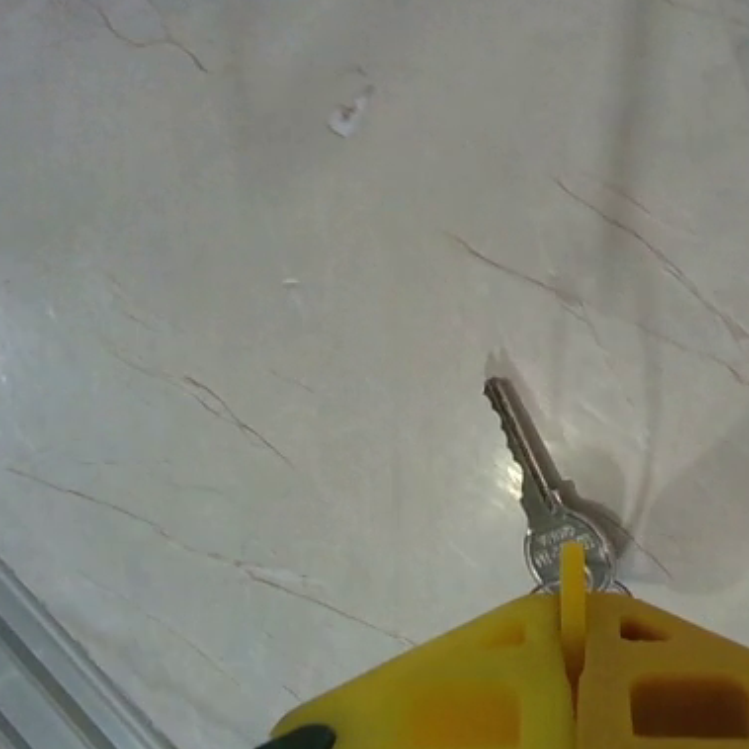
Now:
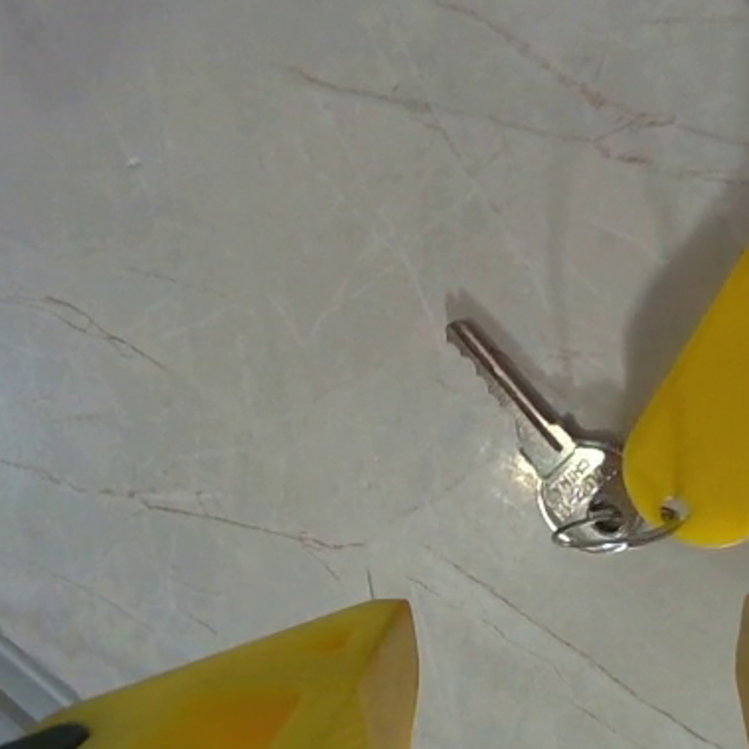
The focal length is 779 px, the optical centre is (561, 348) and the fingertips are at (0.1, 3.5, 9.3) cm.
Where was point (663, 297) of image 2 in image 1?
out of view
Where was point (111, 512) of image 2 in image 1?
[215, 575]
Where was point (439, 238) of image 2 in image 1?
[571, 413]
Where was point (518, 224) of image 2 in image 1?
[648, 417]
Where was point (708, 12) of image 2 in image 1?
out of view
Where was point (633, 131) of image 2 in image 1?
out of view
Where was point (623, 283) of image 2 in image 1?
[737, 489]
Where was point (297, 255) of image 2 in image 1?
[434, 398]
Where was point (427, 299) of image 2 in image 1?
[550, 463]
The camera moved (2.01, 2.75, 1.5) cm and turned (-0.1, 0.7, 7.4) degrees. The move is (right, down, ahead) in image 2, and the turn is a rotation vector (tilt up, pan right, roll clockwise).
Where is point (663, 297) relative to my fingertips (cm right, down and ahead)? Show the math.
Match in image 1: out of view, so can't triangulate
Estimated depth ≈ 10.8 cm
Right of the camera = (x - centre x) * depth / focal length = (663 - 561) * 10.8 / 779 = 1.4 cm
Down from the camera = (y - centre y) * depth / focal length = (297 - 348) * 10.8 / 779 = -0.7 cm
From the fingertips = (right, down, depth) - fingertips = (1.4, -0.7, 10.8) - (0.1, 3.5, 9.3) = (1.3, -4.2, 1.5) cm
Would the fingertips close on that exact spot? no
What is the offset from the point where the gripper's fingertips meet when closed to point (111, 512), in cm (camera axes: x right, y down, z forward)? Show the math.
Match in image 1: (215, 575)
Lens distortion: small
Corrected for the turn = (215, 575) rotated by (0.1, -0.7, -7.4) degrees = (236, 618)
Disparity in x = 236 - 111 = 125 px
Pixels from centre = 236 - 561 = -325 px
Depth = (focal length * move right - pixels from centre * move ahead) / disparity = (779 * 2.01 - (-325) * 1.5) / 125 = (1565.79 - (-487.5)) / 125 = 2053.29 / 125 = 16.4 cm
Right of the camera = (x - centre x) * depth / focal length = (111 - 561) * 16.4 / 779 = -9.5 cm
Down from the camera = (y - centre y) * depth / focal length = (512 - 348) * 16.4 / 779 = 3.5 cm
From the fingertips = (right, down, depth) - fingertips = (-9.5, 3.5, 16.4) - (0.1, 3.5, 9.3) = (-9.6, 0.0, 7.1) cm
Would the fingertips close on that exact spot? no
